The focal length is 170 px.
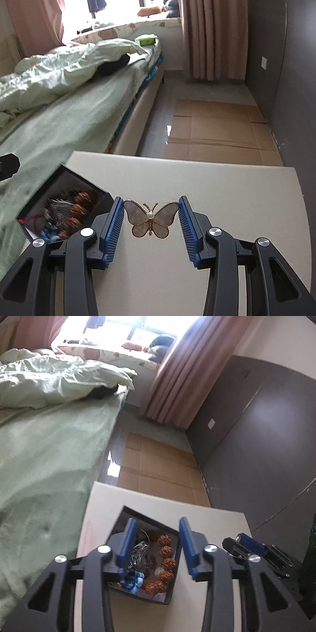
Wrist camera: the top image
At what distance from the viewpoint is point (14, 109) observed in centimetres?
54.6

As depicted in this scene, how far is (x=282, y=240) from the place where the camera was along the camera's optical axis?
0.16m

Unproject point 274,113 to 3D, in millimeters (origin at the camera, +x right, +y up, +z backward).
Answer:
(762, 286, -869)

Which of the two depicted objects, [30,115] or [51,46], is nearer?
[30,115]

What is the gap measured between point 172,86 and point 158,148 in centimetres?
81.4

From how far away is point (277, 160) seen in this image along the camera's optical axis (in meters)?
0.78

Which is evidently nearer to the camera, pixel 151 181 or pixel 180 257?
pixel 180 257

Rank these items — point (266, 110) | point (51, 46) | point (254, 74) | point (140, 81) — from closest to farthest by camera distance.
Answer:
point (140, 81)
point (266, 110)
point (254, 74)
point (51, 46)

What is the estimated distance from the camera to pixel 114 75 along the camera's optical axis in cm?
62.1

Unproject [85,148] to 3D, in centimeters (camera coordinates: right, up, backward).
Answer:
(-17.6, 2.4, -38.0)

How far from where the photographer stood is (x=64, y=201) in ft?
0.72

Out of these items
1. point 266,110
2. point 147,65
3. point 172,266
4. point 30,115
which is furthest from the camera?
point 266,110

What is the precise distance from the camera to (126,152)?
66.2 centimetres

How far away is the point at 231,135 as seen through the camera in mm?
949

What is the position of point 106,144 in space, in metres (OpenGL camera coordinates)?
(-0.152, 0.041, -0.483)

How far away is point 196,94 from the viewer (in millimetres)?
1313

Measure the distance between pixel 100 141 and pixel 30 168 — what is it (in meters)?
0.21

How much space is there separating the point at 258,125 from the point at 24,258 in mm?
1236

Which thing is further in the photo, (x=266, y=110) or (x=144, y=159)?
(x=266, y=110)

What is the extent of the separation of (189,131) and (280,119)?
59.6cm

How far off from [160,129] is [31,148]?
2.617 ft

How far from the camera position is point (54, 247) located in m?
0.07

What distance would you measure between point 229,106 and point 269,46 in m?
0.59
